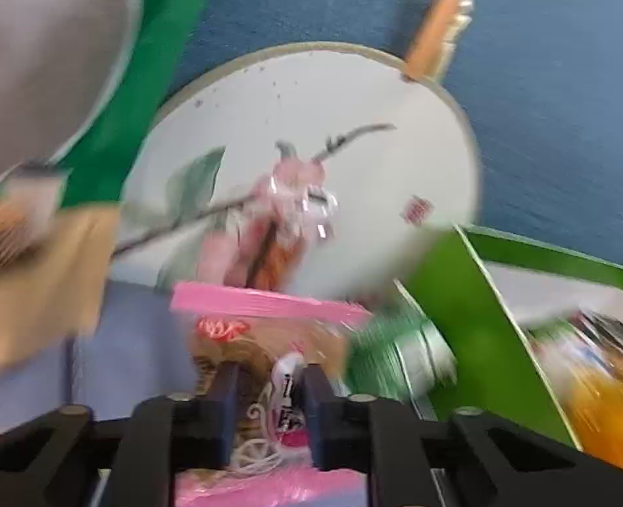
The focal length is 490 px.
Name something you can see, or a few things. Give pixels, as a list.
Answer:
- pink packet (267, 330)

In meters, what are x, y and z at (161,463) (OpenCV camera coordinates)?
(-0.024, 0.034, 0.071)

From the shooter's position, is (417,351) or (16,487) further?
(417,351)

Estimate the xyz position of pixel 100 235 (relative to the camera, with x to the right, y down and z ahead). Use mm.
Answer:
(-75, -7, 163)

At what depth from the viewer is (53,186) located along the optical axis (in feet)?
0.45

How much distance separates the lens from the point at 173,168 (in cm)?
19.4

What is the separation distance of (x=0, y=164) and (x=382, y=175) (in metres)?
0.17

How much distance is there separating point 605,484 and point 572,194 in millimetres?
296

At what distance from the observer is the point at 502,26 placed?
23.0 cm

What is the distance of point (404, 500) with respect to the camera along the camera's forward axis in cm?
6.6

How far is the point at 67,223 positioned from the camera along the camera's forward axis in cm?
14.7

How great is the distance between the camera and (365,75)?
0.20 meters

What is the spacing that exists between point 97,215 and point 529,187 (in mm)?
255

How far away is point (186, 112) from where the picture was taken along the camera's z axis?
0.596ft

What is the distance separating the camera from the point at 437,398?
240mm

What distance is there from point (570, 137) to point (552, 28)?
7.7 cm

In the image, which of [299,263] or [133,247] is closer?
[133,247]

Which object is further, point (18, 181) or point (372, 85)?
point (372, 85)
